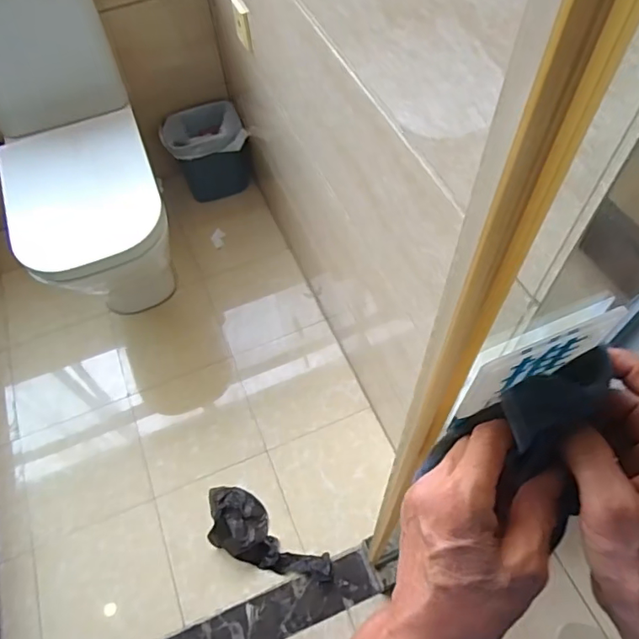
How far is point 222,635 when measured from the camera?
3.648ft

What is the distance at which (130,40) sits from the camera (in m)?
1.438

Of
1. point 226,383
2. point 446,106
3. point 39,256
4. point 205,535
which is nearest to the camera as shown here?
point 446,106

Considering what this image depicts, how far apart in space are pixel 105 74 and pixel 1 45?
0.220m

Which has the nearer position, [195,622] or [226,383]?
[195,622]

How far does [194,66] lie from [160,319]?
0.792 metres

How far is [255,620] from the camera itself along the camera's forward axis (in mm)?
1127

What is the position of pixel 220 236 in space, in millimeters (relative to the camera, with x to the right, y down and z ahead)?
(-321, -271, 1660)

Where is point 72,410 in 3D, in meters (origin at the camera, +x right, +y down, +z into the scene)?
(-0.738, 0.272, 1.526)

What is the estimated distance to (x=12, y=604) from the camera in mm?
1163

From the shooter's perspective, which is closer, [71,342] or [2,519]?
[2,519]

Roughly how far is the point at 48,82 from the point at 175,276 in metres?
0.610

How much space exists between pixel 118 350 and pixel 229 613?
80.9cm

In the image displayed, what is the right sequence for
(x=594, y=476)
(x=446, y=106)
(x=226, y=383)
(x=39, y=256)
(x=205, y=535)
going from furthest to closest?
(x=226, y=383) > (x=205, y=535) > (x=39, y=256) > (x=446, y=106) > (x=594, y=476)

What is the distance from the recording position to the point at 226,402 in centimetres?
141.5

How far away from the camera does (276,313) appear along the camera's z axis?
4.940 feet

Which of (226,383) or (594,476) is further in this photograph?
(226,383)

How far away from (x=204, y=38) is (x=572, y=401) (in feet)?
5.404

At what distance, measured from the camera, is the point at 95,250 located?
1144 mm

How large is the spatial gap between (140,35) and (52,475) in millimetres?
1270

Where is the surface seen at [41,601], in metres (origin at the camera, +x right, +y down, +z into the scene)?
(-0.636, 0.645, 1.169)

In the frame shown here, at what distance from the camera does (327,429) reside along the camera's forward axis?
4.419ft

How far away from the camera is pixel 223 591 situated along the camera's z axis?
3.820ft
